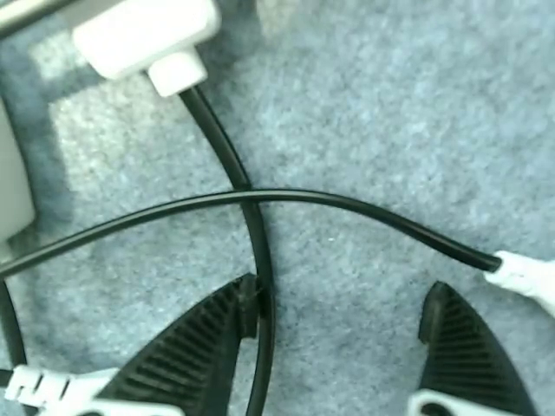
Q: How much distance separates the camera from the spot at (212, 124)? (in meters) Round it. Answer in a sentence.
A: Looking through the camera, the spot at (212, 124) is about 0.11 meters away.
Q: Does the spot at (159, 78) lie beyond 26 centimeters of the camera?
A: No
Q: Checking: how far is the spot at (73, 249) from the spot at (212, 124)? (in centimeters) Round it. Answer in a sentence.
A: Going straight from the spot at (73, 249) to the spot at (212, 124) covers 6 centimeters.
